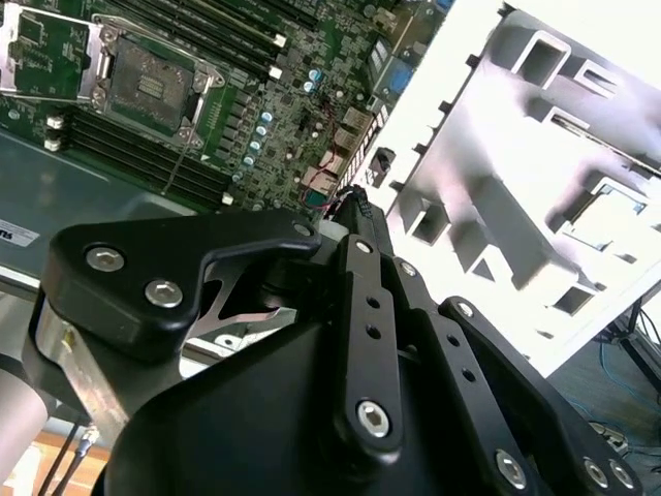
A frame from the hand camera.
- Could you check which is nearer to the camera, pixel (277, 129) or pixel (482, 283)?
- It's pixel (277, 129).
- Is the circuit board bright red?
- No, it's green.
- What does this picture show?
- A black robot hand is held over a green circuit board, with a white tray or fixture with raised rectangular holders beside it.
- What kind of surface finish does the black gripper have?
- Smooth, with metal screws set into it
